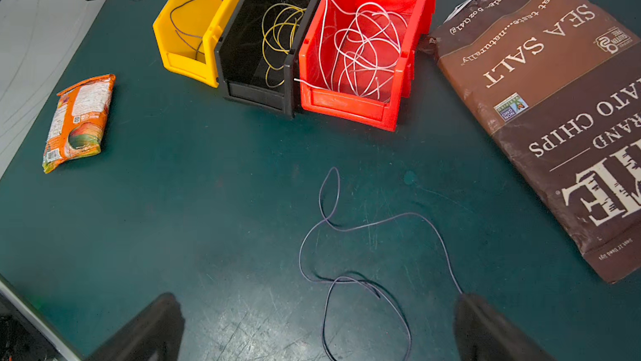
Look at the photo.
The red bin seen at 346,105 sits 34 cm from the camera.
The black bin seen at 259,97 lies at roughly 38 cm from the camera.
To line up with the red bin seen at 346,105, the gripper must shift right.
